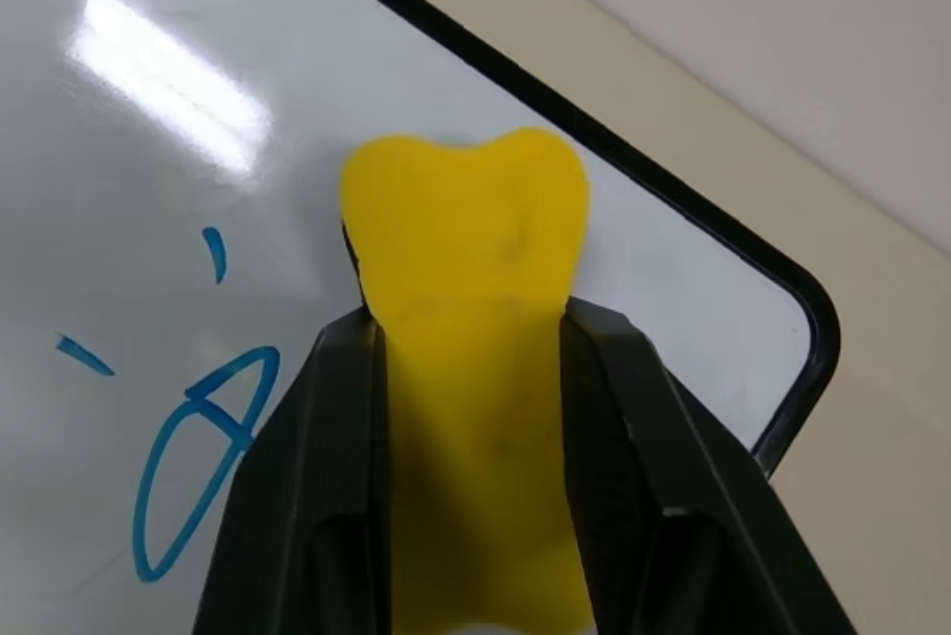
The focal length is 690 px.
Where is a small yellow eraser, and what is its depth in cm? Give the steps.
Location: (467, 237)
Endpoints: (464, 150), (470, 622)
Size in the image = √((470 − 464)² + (622 − 150)²) = 472 px
Real size ≈ 6.4 cm
Depth = focal length × real size ÷ size in the image = 690 × 6.4 ÷ 472 = 9.4 cm
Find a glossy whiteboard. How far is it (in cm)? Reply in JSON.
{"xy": [106, 70], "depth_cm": 11.7}
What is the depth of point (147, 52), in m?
0.118
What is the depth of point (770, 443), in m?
0.111
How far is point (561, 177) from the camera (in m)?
0.099
